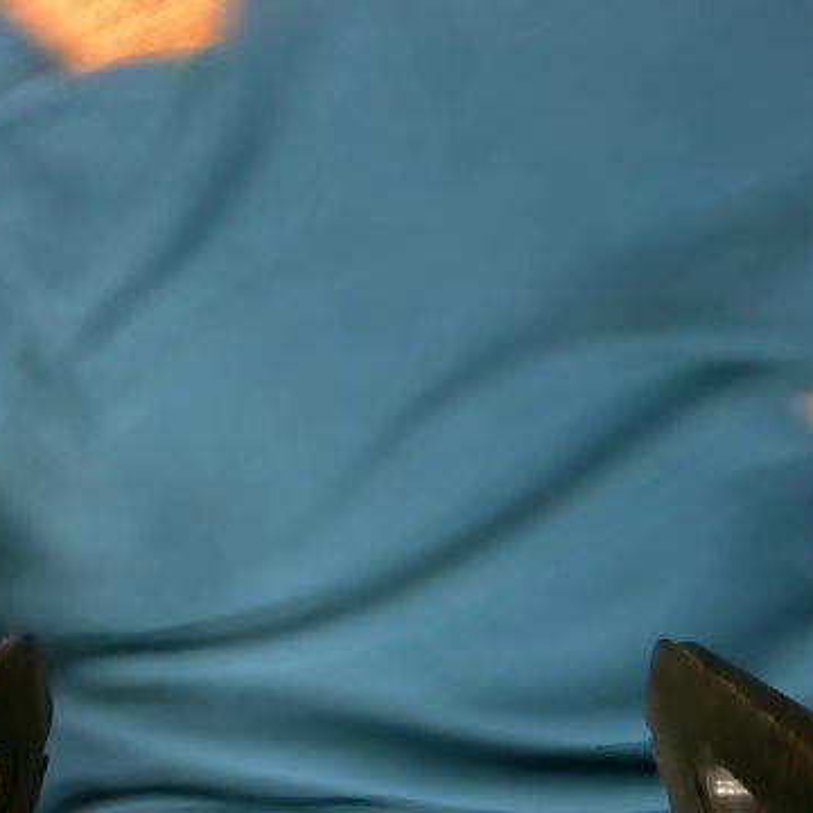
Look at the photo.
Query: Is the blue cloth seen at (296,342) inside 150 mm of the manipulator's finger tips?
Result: no
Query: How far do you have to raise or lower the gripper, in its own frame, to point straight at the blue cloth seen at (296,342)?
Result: down by 32 mm
